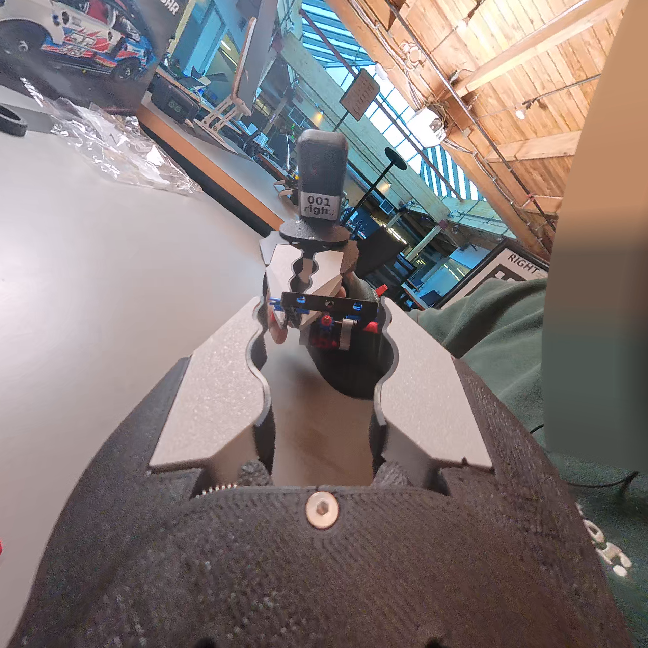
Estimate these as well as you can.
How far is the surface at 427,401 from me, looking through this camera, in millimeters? around 76 millimeters
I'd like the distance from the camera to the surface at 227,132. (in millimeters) around 4860 millimeters
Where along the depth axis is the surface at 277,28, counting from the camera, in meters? around 4.758 meters
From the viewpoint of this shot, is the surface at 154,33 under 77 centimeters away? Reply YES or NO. YES
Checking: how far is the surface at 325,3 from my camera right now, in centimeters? around 433.7 centimeters
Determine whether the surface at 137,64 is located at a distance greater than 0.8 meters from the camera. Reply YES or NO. NO
